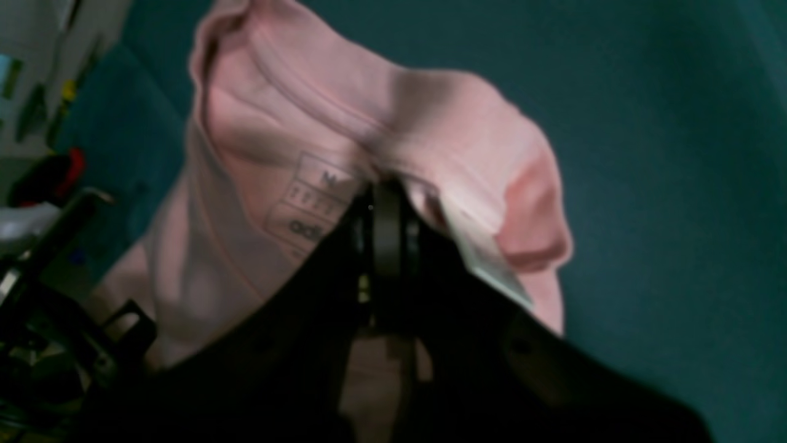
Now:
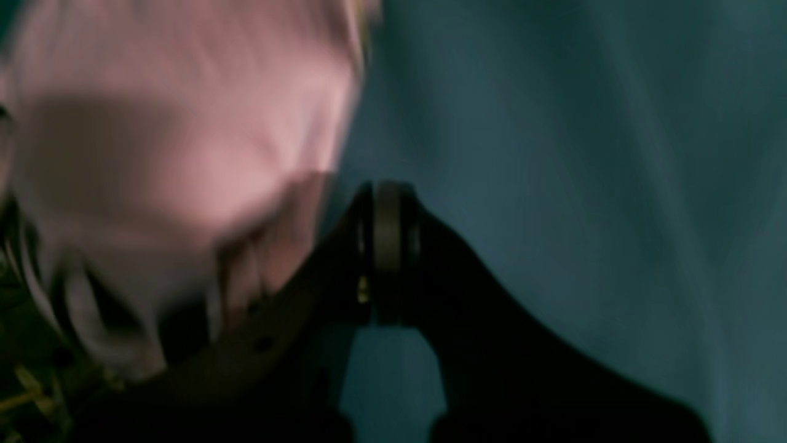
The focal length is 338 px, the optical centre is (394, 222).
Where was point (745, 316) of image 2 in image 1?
out of view
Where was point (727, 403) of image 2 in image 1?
out of view
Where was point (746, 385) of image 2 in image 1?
out of view
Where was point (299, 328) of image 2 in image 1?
on the gripper
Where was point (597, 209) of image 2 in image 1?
out of view
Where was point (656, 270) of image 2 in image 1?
out of view
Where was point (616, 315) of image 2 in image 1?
out of view
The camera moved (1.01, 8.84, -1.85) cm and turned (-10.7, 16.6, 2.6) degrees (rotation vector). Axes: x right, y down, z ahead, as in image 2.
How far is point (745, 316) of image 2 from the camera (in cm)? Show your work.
In image 1: out of view, so can't triangulate
Depth by eye ≈ 13.7 cm
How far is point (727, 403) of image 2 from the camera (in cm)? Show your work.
In image 1: out of view, so can't triangulate
Depth by eye ≈ 14.0 cm
